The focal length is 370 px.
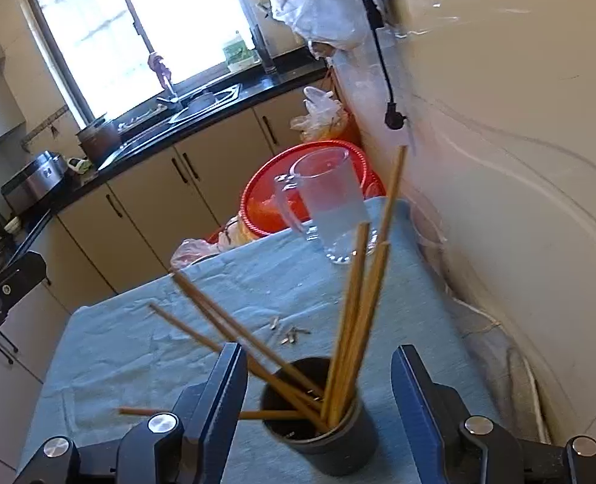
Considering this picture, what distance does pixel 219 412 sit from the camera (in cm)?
8.8

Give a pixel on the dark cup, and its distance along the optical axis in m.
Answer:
(328, 440), 0.245 m

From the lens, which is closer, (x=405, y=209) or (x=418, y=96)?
(x=418, y=96)

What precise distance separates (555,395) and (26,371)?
154.5 centimetres

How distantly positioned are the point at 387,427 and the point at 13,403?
51.29 inches

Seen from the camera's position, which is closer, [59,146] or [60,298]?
[60,298]

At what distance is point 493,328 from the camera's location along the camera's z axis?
52.7 centimetres

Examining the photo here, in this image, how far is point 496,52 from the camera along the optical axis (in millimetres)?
273

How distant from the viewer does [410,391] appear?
0.312ft

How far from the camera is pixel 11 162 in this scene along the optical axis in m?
1.838

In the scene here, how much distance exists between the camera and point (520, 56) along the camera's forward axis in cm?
24.2

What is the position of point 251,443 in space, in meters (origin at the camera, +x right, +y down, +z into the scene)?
(-0.052, 0.217, 0.358)

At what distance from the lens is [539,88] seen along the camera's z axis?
0.780 ft

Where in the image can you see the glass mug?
[331, 201]

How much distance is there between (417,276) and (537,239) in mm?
167

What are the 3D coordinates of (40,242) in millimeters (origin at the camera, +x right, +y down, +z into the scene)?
(-1164, -12, 1391)

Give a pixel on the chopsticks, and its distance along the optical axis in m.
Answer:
(355, 322), 0.253 m

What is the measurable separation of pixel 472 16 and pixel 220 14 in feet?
6.010

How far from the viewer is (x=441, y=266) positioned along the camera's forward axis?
82.1 centimetres

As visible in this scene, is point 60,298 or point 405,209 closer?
point 405,209
